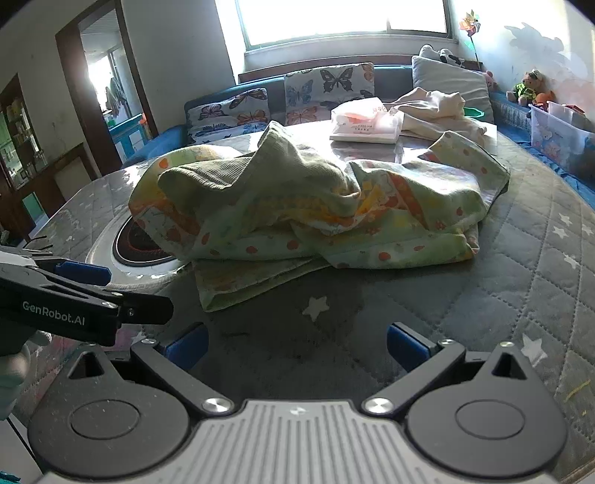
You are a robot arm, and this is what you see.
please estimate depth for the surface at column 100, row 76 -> about 2528 millimeters
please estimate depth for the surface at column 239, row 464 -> about 39 millimeters
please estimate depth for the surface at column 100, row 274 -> about 209 millimeters
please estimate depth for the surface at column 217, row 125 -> about 1673 millimeters
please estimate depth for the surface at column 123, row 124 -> about 2579 millimeters
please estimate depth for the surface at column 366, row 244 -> about 210 millimeters
